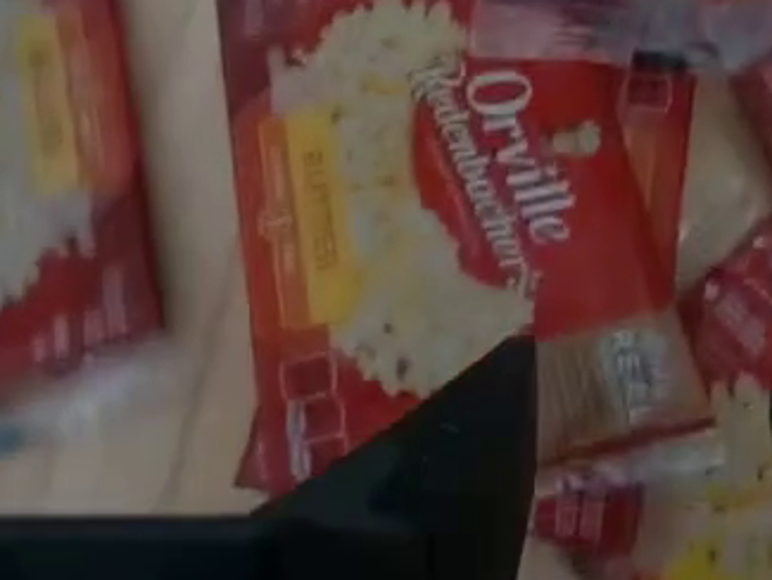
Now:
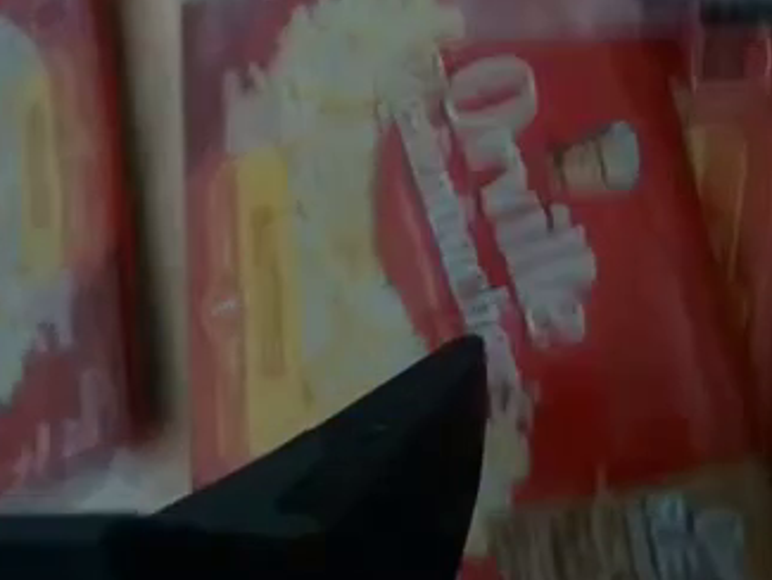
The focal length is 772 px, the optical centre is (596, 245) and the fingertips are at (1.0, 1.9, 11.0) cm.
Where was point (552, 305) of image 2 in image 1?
[547, 225]
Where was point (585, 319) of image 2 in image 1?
[569, 234]
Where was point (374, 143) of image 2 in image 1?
[409, 115]
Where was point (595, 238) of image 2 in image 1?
[573, 187]
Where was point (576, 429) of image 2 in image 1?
[564, 293]
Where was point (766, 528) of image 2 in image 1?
[677, 348]
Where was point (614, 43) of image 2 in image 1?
[584, 72]
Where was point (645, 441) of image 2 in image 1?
[608, 300]
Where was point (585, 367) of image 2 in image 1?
[569, 260]
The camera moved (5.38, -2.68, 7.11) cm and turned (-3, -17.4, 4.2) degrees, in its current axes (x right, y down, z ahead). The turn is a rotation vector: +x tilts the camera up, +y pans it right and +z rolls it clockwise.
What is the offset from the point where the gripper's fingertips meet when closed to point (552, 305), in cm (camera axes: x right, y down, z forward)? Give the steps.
In image 1: (547, 225)
Lens distortion: small
Corrected for the turn = (547, 225) rotated by (3, 17.4, -4.2) degrees = (782, 178)
Disparity in x = 782 − 552 = 230 px
Pixels from centre = 782 − 596 = 186 px
Depth = (focal length × move right − pixels from centre × move ahead) ÷ disparity = (772 × 5.38 − 186 × 7.11) ÷ 230 = (4153.36 − 1322.46) ÷ 230 = 2830.9 ÷ 230 = 12.3 cm
Right of the camera = (x − centre x) × depth ÷ focal length = (552 − 596) × 12.3 ÷ 772 = -0.7 cm
Down from the camera = (y − centre y) × depth ÷ focal length = (305 − 245) × 12.3 ÷ 772 = 1.0 cm
Offset = (right, down, depth) − fingertips = (-0.7, 1.0, 12.3) − (1.0, 1.9, 11.0) = (-1.7, -0.9, 1.3) cm
Between the fingers? no
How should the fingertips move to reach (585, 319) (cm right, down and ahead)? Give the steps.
In image 1: (569, 234)
Lens distortion: small
Corrected for the turn = (569, 234) rotated by (3, 17.4, -4.2) degrees = (806, 185)
Disparity in x = 806 − 585 = 221 px
Pixels from centre = 806 − 596 = 210 px
Depth = (focal length × move right − pixels from centre × move ahead) ÷ disparity = (772 × 5.38 − 210 × 7.11) ÷ 221 = (4153.36 − 1493.1) ÷ 221 = 2660.26 ÷ 221 = 12.0 cm
Right of the camera = (x − centre x) × depth ÷ focal length = (585 − 596) × 12.0 ÷ 772 = -0.2 cm
Down from the camera = (y − centre y) × depth ÷ focal length = (319 − 245) × 12.0 ÷ 772 = 1.2 cm
Offset = (right, down, depth) − fingertips = (-0.2, 1.2, 12.0) − (1.0, 1.9, 11.0) = (-1.2, -0.7, 1.0) cm
Between the fingers? maybe
